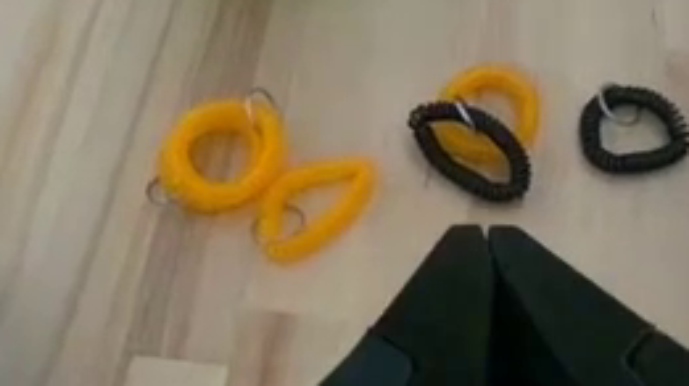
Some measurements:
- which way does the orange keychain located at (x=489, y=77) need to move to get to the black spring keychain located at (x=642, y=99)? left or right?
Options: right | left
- right
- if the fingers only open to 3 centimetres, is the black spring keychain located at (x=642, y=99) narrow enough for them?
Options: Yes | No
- No
